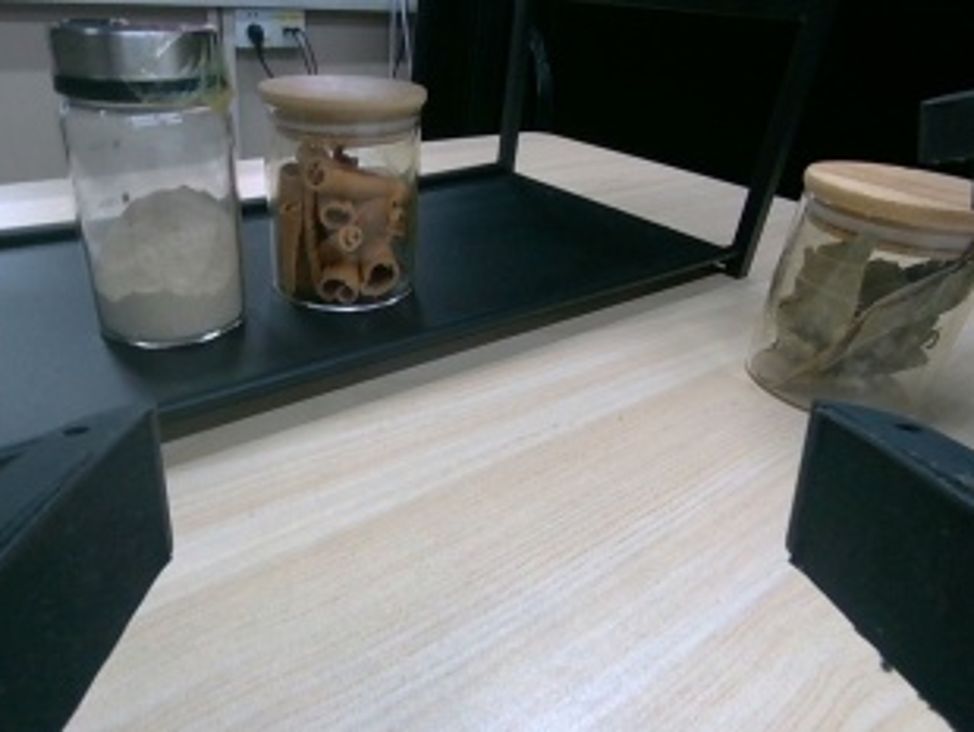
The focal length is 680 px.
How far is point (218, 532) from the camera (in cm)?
20.2
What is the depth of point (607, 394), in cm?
28.6
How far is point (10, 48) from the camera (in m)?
1.59
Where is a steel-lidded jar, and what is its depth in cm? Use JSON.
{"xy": [139, 70], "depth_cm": 22.2}
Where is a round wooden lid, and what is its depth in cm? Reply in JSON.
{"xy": [309, 98], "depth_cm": 28.3}
